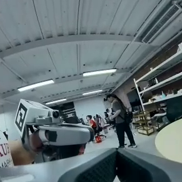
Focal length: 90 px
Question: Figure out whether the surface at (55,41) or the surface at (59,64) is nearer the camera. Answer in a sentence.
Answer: When the surface at (59,64) and the surface at (55,41) are compared by distance to the camera, the closer is the surface at (55,41).

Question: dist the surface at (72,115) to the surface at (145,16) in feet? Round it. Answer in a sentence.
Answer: The distance of the surface at (72,115) from the surface at (145,16) is about 16 ft.

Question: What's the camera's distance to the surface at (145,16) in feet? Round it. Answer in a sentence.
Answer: The depth of the surface at (145,16) is 5 ft.

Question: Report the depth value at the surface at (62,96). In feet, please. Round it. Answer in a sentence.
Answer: From the viewpoint of this photo, the surface at (62,96) is 16 ft away.

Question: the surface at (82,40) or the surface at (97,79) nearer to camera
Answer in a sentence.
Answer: Looking at the surface at (82,40) and the surface at (97,79), the camera sits closer to the surface at (82,40).

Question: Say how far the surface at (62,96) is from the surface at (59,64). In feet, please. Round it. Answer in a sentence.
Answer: The real-world distance between the surface at (62,96) and the surface at (59,64) is approximately 8 ft.

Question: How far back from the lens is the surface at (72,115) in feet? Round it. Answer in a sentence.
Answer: From the lens, the surface at (72,115) is about 16 ft away.

